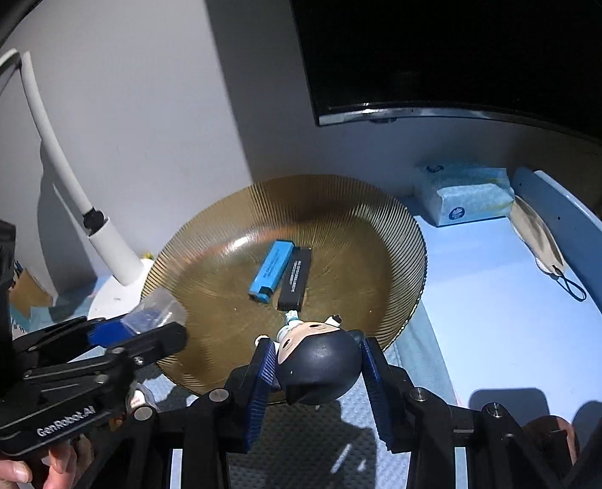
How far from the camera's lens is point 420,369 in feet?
0.59

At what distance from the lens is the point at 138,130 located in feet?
0.91

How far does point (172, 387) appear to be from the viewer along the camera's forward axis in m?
0.21

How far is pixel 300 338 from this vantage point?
110 mm

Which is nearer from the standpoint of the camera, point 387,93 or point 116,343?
point 116,343

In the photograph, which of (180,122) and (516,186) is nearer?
(180,122)

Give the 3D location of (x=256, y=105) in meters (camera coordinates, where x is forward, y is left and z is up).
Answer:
(0.287, 0.056, 0.173)

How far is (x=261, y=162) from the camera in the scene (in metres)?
0.34

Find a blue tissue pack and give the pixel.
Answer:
(465, 194)

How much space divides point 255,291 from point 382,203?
6.47 inches

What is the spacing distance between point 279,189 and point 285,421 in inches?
10.40

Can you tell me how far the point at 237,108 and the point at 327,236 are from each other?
0.20 m

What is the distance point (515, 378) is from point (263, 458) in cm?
23.1

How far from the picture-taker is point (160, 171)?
32.1 centimetres

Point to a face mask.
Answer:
[541, 241]

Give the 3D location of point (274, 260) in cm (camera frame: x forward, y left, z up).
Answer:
(29.8, 3.0, -1.8)

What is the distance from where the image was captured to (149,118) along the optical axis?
27.2cm

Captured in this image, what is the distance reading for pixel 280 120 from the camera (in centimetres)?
30.3

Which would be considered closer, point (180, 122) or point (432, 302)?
point (432, 302)
